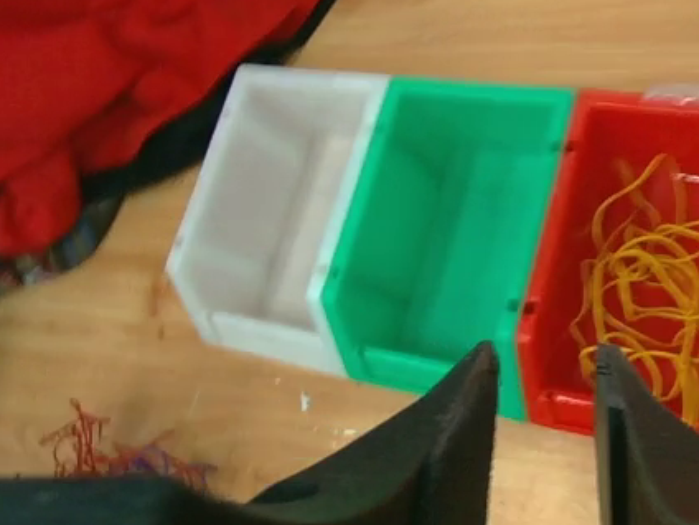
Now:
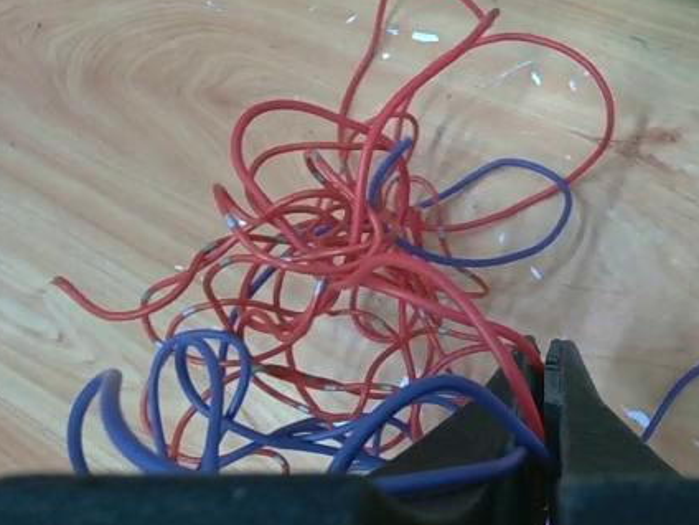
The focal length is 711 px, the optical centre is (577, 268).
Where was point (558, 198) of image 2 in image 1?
hidden
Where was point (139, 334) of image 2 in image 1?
out of view
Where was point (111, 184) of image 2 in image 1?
out of view
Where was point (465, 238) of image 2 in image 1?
hidden
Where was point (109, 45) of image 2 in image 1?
[202, 462]
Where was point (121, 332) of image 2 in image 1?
out of view
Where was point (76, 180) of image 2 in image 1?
out of view
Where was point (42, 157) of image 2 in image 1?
out of view
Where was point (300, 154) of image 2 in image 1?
hidden
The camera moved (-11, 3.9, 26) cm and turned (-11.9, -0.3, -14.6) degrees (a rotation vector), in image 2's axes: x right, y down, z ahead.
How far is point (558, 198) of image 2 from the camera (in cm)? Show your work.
In image 1: hidden, so can't triangulate
Depth by eye ≈ 19.2 cm
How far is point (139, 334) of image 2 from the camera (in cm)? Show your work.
In image 1: out of view, so can't triangulate
Depth by eye ≈ 21.9 cm
